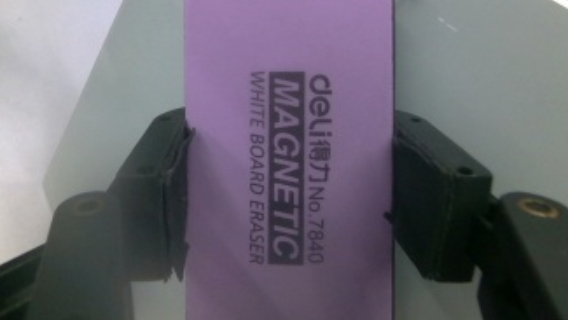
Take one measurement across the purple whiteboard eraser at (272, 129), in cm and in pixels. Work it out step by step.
True span ≈ 4.7 cm
Endpoints: (194, 129), (392, 129)
Span in pixels = 392 - 194 = 198 px
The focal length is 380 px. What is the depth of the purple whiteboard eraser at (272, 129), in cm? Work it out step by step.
Depth = focal length * true span / span in pixels = 380 * 4.7 / 198 = 9.0 cm
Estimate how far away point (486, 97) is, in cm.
10.5
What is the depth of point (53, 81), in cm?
33.5
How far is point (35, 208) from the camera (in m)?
0.261
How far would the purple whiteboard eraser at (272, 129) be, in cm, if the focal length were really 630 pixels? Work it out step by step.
Depth = focal length * true span / span in pixels = 630 * 4.7 / 198 = 15.0 cm
